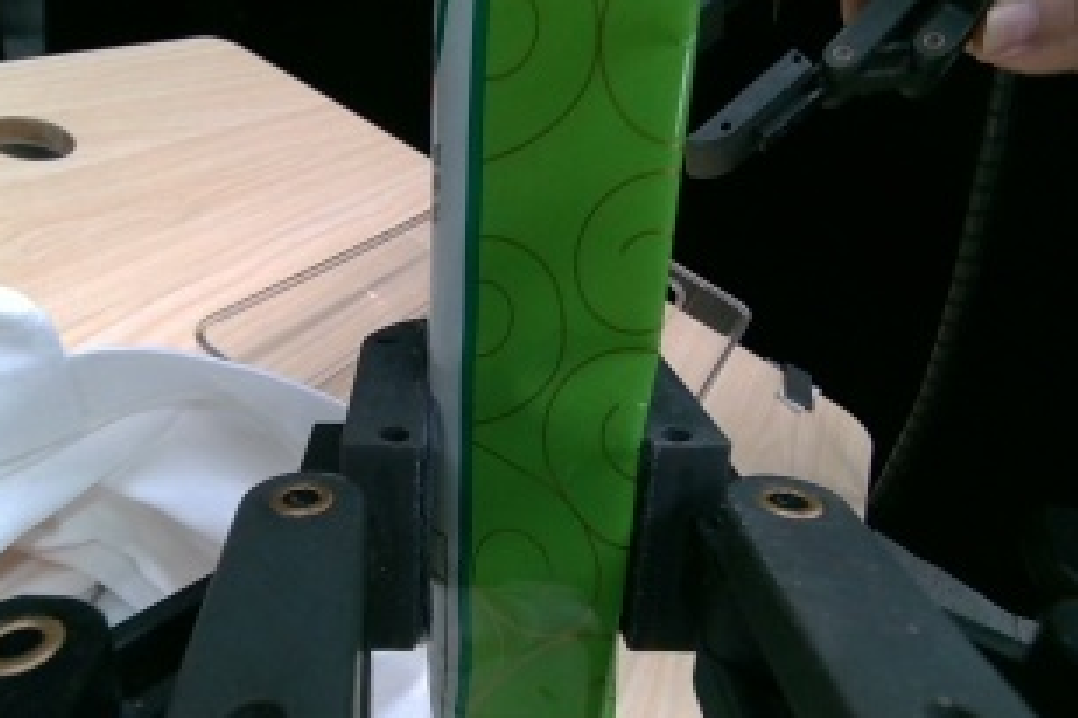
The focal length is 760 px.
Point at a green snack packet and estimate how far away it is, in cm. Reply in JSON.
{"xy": [561, 40], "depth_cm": 6.9}
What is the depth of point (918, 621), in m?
0.060
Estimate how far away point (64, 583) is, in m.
0.234
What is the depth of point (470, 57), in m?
0.071
